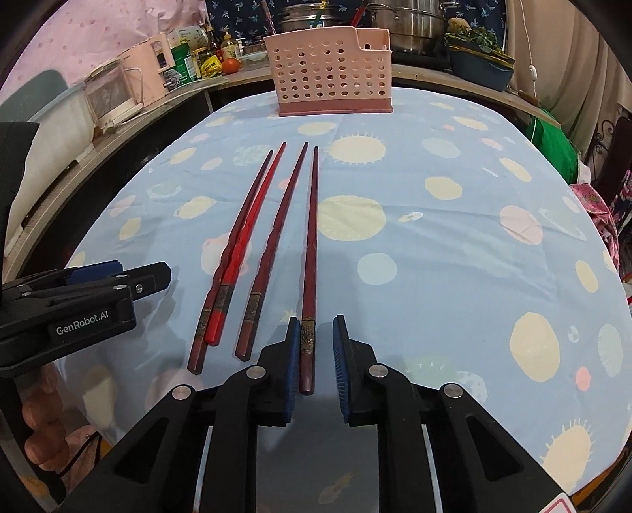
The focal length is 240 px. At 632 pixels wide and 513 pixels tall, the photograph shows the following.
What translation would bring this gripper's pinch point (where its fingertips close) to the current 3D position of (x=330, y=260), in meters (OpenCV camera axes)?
(0.007, -0.040, 0.027)

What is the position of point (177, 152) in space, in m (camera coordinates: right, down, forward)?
(-0.230, -0.184, 0.321)

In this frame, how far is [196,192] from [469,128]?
0.387 meters

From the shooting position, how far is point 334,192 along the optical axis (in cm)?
19.8

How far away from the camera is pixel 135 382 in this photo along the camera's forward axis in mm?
114

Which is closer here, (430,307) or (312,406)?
(312,406)

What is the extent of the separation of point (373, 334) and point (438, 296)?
0.046m

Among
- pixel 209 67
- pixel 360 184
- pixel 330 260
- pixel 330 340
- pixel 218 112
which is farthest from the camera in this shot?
pixel 209 67

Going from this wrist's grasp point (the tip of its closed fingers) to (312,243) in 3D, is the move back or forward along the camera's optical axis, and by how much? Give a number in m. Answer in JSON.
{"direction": "forward", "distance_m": 0.035}

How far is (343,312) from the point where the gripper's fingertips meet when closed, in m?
0.017

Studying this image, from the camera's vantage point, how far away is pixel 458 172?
0.202 meters

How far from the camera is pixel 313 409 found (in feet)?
0.339

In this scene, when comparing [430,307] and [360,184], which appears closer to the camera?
[430,307]

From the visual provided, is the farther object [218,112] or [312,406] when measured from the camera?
[218,112]

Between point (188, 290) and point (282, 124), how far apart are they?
281mm

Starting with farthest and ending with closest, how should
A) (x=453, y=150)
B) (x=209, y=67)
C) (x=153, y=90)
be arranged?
(x=209, y=67) → (x=153, y=90) → (x=453, y=150)

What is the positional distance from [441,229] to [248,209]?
15.4 cm

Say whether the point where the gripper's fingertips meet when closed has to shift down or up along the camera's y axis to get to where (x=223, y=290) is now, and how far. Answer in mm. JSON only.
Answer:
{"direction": "up", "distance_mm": 21}

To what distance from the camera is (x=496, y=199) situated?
17.5cm

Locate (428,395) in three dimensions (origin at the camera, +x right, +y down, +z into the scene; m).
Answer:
(0.037, 0.044, 0.068)

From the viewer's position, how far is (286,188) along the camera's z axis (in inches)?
8.29

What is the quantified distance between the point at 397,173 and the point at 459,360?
0.168 meters

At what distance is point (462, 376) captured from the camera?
0.332 ft

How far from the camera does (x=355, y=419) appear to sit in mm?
63

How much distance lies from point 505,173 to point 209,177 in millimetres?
337

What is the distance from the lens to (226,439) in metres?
0.047

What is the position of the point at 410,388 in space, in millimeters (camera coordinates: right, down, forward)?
(29, 39, 67)
